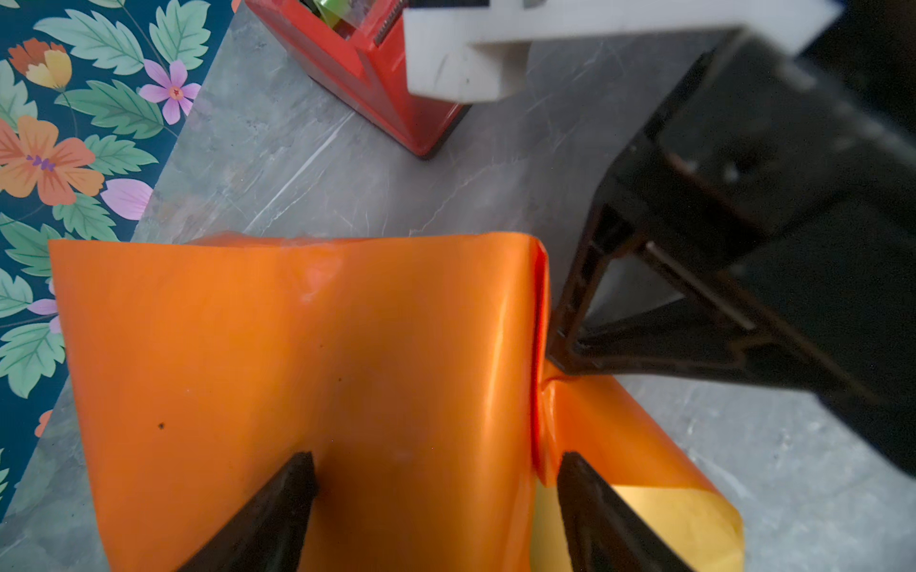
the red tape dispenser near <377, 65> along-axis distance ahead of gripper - 4.3 in
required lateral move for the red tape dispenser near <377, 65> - Left
